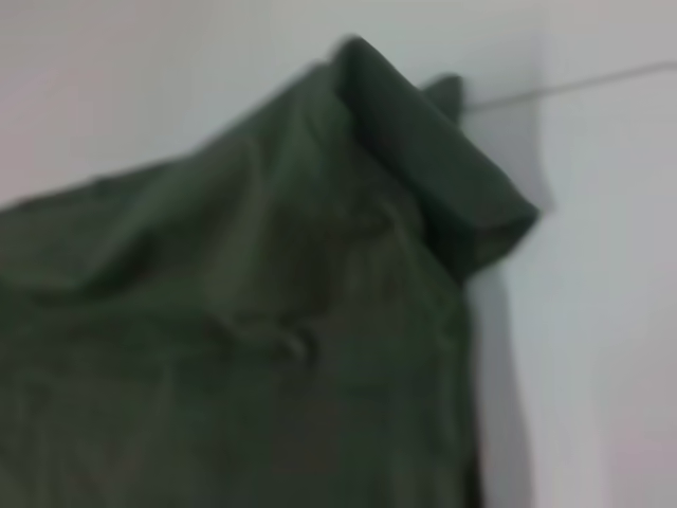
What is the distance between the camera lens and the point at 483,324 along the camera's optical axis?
283 millimetres

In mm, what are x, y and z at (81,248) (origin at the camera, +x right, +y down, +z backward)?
(-164, -5, -404)

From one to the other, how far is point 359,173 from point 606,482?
0.502 ft

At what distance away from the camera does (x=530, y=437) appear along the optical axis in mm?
255

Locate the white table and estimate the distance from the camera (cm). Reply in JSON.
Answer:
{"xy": [603, 319], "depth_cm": 26.4}

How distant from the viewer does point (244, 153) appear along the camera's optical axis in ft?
0.92

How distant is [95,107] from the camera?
0.49 m

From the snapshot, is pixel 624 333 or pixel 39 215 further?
pixel 39 215

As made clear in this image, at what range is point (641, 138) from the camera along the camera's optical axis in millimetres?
292

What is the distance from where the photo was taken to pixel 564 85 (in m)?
0.32

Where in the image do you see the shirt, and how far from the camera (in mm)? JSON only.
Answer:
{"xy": [266, 319], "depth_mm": 317}

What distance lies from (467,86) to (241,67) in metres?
0.17

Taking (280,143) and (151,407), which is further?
(151,407)

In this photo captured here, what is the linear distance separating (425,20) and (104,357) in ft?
0.89

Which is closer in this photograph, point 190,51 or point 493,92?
point 493,92

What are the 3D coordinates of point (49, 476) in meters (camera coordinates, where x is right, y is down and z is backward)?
(-0.158, 0.118, -0.345)

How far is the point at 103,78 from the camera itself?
1.648ft

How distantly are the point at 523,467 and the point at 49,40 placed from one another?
0.53 m

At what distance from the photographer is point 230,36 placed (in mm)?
457
